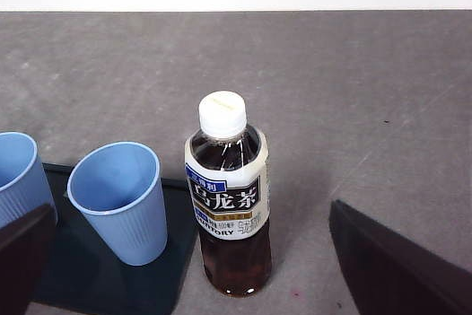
* **the bottle at x=227, y=151 horizontal offset from tool tip:** 0.02m right
* **forward end effector travel left to the cap at x=222, y=109:** 0.14m
* **sideways alignment to the tray at x=86, y=280:** 0.11m left
* **TCP to the blue cup at x=114, y=186 along tool axis:** 0.25m
